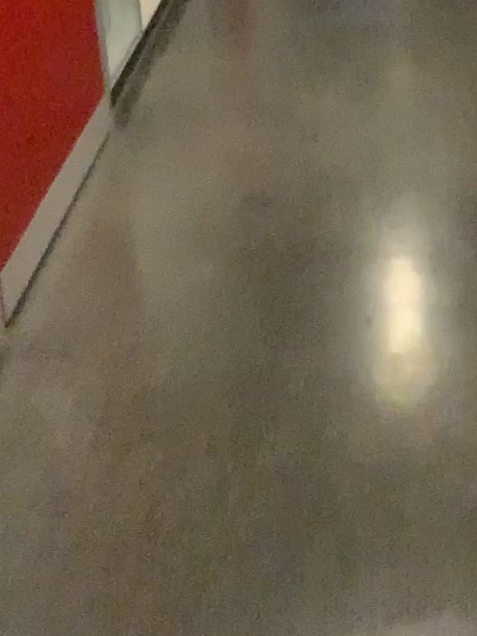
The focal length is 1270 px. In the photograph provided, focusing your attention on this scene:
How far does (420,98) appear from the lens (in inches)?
126

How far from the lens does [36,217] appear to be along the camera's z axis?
2.62m

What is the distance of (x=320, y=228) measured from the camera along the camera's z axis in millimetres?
2627

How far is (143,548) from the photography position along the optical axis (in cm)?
184

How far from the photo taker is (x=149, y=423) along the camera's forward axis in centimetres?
209

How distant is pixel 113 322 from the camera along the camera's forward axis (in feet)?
7.78

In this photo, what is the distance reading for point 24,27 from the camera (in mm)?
2467

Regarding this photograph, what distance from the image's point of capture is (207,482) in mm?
1954

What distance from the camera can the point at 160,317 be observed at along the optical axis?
238 cm
